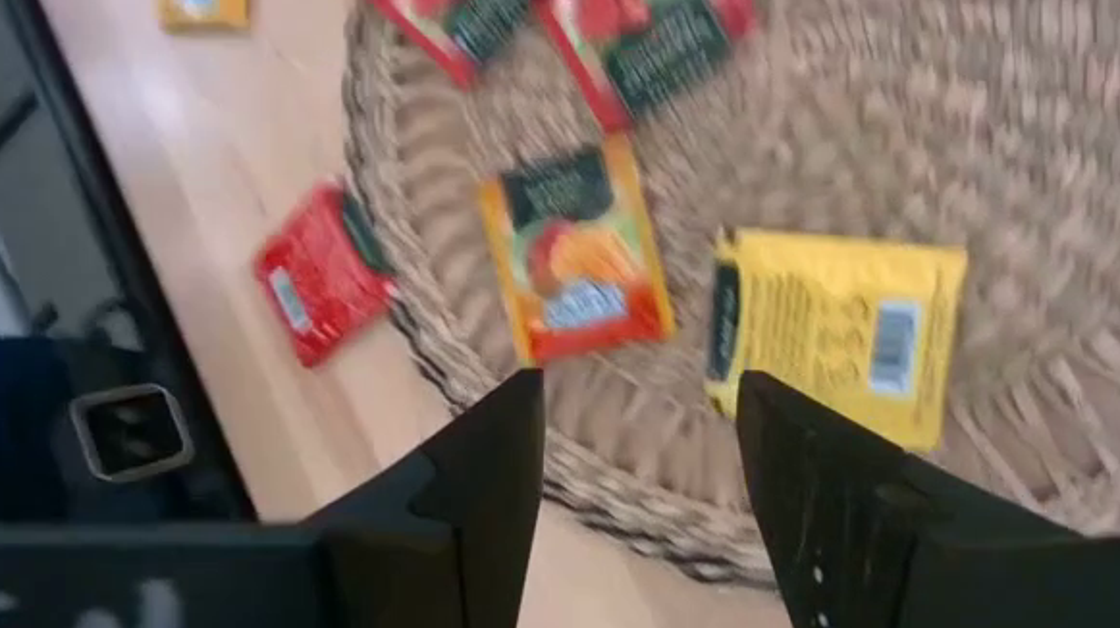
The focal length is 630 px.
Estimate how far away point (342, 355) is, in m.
0.298
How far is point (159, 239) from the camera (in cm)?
34.7
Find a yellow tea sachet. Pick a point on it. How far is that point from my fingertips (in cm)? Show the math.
Where the fingertips would meet: pixel (646, 405), depth: about 10.9 cm
Yellow tea sachet: pixel (835, 305), depth: about 20.2 cm
Forward = object depth - fingertip depth = 20.2 - 10.9 = 9.3 cm
Right of the fingertips: about 7.0 cm
Down from the fingertips: about -1.6 cm
Total distance = sqrt(forward^2 + right^2 + down^2) = sqrt(9.3^2 + 7.0^2 + (-1.6)^2) = 11.7 cm
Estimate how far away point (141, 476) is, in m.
0.305
